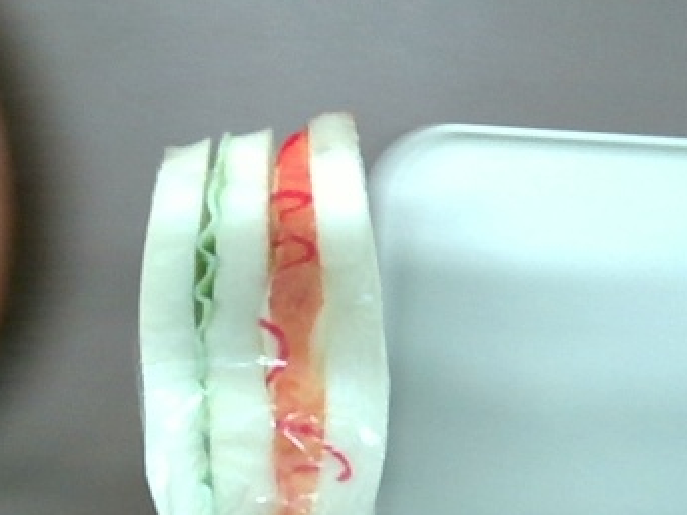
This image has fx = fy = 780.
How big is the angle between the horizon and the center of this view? 80°
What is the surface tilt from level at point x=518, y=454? 0°
